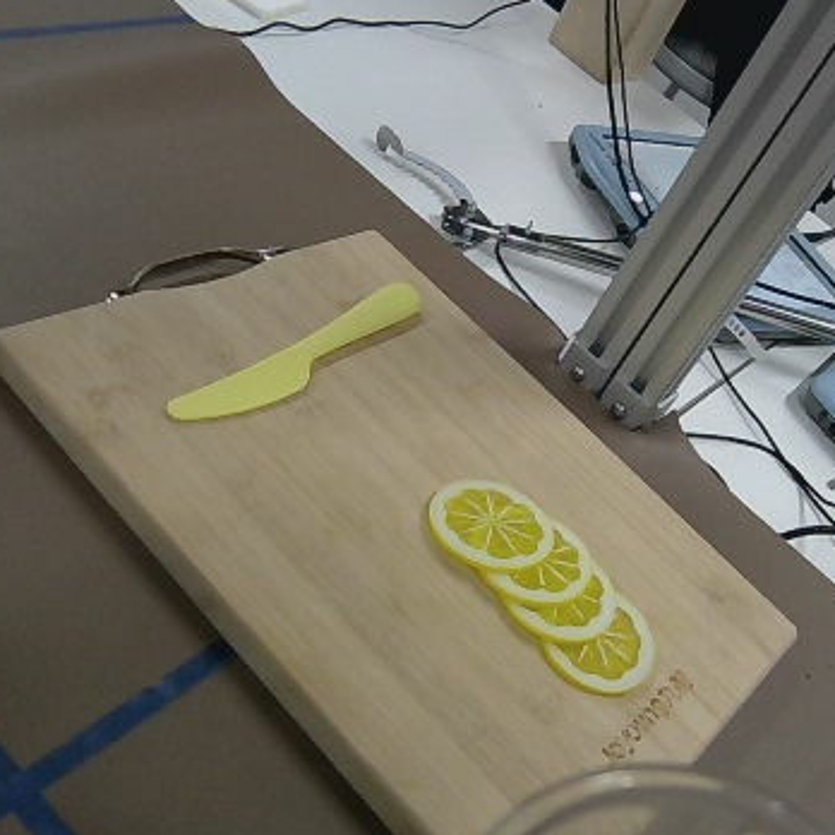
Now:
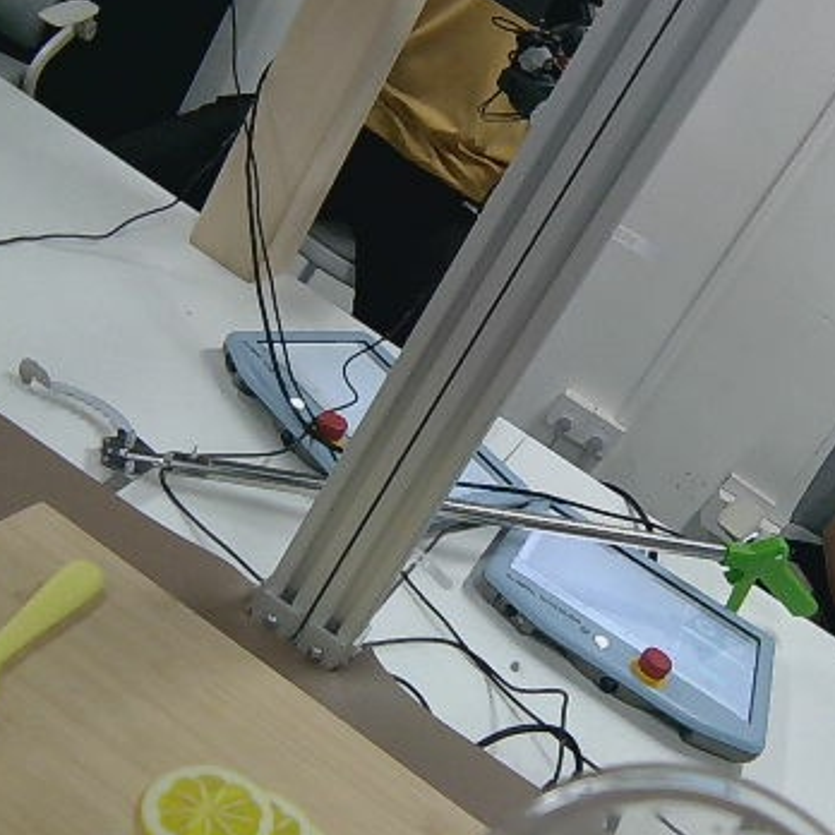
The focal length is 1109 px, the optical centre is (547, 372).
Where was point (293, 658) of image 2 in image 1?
[597, 411]
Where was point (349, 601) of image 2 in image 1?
[654, 363]
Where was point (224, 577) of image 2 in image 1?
[539, 330]
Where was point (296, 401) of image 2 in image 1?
[634, 195]
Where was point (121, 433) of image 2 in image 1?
[463, 203]
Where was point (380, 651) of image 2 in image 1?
[690, 436]
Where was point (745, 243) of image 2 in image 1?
out of view
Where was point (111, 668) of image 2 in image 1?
[418, 382]
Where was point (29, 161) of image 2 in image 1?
out of view
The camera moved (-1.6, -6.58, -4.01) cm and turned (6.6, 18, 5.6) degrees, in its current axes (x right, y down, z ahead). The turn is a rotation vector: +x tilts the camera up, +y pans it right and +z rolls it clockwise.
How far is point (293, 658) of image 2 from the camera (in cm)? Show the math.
Same point in image 1: (597, 411)
Lens distortion: small
Without the rotation = (597, 411) rotated by (-6.6, -18, -5.6) degrees = (250, 557)
Parallax in y = 557 − 658 = -101 px
Pixels from centre = 557 − 372 = 185 px
Depth = (focal length × move down − pixels from centre × move ahead) ÷ parallax = (1109 × (-6.58) − 185 × (-4.01)) ÷ (-101) = (-7297.22 − (-741.85)) ÷ (-101) = -6555.37 ÷ (-101) = 64.9 cm
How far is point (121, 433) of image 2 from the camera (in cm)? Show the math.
Same point in image 1: (463, 203)
Lens distortion: small
Without the rotation = (463, 203) rotated by (-6.6, -18, -5.6) degrees = (83, 352)
Parallax in y = 352 − 433 = -81 px
Pixels from centre = 352 − 372 = -20 px
Depth = (focal length × move down − pixels from centre × move ahead) ÷ parallax = (1109 × (-6.58) − (-20) × (-4.01)) ÷ (-81) = (-7297.22 − 80.2) ÷ (-81) = -7377.42 ÷ (-81) = 91.1 cm
